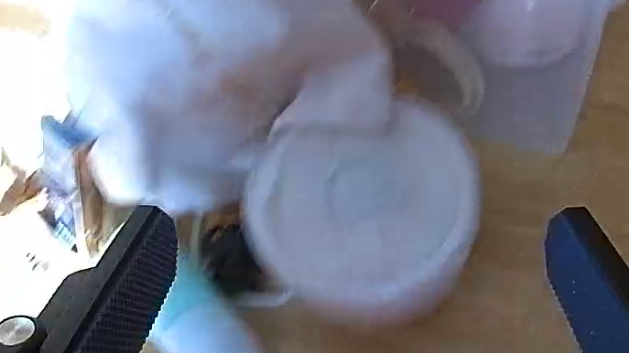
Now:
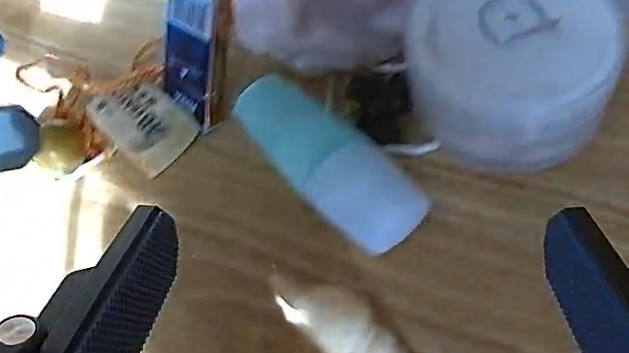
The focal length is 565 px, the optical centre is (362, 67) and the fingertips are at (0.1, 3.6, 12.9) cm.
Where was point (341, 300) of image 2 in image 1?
out of view
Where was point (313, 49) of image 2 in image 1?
[169, 199]
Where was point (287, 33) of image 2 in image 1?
[140, 188]
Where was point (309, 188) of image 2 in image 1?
[163, 342]
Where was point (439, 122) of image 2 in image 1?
[288, 281]
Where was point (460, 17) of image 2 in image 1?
[305, 181]
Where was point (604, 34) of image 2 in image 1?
[454, 203]
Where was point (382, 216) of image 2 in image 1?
out of view
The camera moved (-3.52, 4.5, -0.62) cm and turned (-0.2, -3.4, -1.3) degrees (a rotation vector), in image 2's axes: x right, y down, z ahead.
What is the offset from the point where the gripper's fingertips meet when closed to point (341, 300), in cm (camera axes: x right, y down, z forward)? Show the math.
In image 1: out of view, so can't triangulate
Depth by eye ≈ 13.6 cm
Right of the camera ≈ -0.5 cm
Down from the camera ≈ 6.0 cm
Offset = (right, down, depth) - fingertips = (-0.5, 6.0, 13.6) - (0.1, 3.6, 12.9) = (-0.6, 2.4, 0.7) cm
Would closing now pinch that exact spot? no
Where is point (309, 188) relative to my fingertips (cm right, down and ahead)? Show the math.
In image 1: (163, 342)
Lens distortion: too large to triangulate
Depth by eye ≈ 15.0 cm
Right of the camera = (x - centre x) × depth / focal length = (309 - 362) × 15.0 / 565 = -1.4 cm
Down from the camera = (y - centre y) × depth / focal length = (188 - 67) × 15.0 / 565 = 3.2 cm
Offset = (right, down, depth) - fingertips = (-1.4, 3.2, 15.0) - (0.1, 3.6, 12.9) = (-1.5, -0.4, 2.1) cm
Would closing now pinch that exact spot? no
